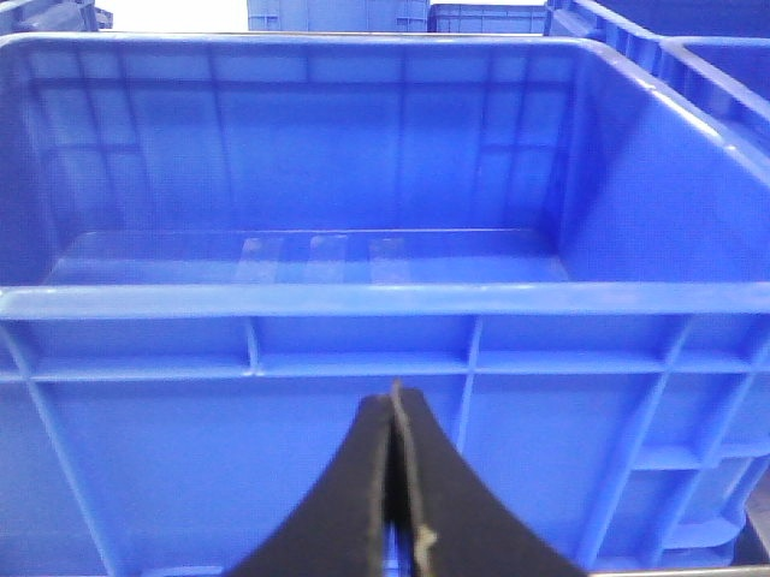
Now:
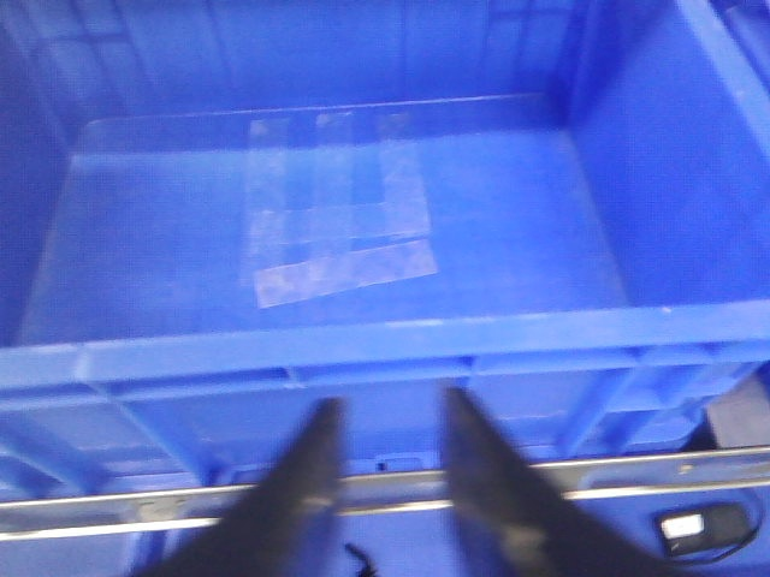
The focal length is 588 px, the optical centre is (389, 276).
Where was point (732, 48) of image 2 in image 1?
[711, 121]
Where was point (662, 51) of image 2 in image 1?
[644, 145]
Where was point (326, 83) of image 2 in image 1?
[323, 206]
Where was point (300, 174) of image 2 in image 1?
[288, 282]
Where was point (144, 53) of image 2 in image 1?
[153, 166]
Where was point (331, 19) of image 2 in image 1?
[332, 144]
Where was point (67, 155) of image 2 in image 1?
[56, 257]
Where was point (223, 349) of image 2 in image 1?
[172, 299]
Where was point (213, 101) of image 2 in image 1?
[211, 219]
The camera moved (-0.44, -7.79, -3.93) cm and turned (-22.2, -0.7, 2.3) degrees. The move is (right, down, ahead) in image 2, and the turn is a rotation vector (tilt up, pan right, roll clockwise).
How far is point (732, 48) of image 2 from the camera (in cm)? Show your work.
Same point in image 1: (711, 121)
Lens distortion: small
Corrected for the turn = (711, 121) rotated by (22.2, 0.7, -2.3) degrees = (779, -187)
Shift in y = -187 - 48 = -235 px
Pixels from centre = -187 - 276 = -463 px
Depth = (focal length * move down - pixels from centre * move ahead) / shift = (588 * (-7.79) - (-463) * (-3.93)) / (-235) = (-4580.52 - 1819.59) / (-235) = -6400.11 / (-235) = 27.2 cm
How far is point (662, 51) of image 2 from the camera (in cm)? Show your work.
Same point in image 1: (644, 145)
Lens distortion: small
Corrected for the turn = (644, 145) rotated by (22.2, 0.7, -2.3) degrees = (691, -147)
Shift in y = -147 - 51 = -198 px
Pixels from centre = -147 - 276 = -423 px
Depth = (focal length * move down - pixels from centre * move ahead) / shift = (588 * (-7.79) - (-423) * (-3.93)) / (-198) = (-4580.52 - 1662.39) / (-198) = -6242.91 / (-198) = 31.5 cm
